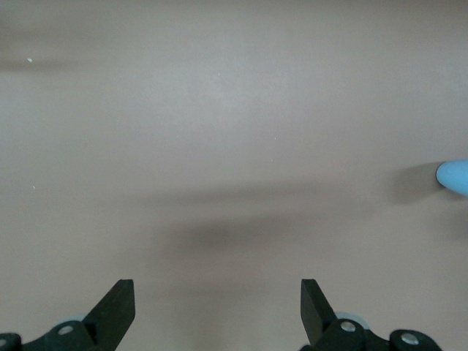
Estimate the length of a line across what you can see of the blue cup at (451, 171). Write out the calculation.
Real size: about 6.1 cm
Endpoints: (451, 161), (451, 191)
Size in the image = 191 - 161 = 30 px
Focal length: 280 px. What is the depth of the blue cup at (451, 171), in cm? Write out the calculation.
Depth = focal length * real size / size in the image = 280 * 6.1 / 30 = 56.9 cm
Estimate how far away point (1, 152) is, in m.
0.559
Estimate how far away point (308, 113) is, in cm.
57.0
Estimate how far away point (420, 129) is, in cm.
58.5
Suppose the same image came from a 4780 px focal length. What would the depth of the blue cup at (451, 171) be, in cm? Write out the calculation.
Depth = focal length * real size / size in the image = 4780 * 6.1 / 30 = 971.9 cm
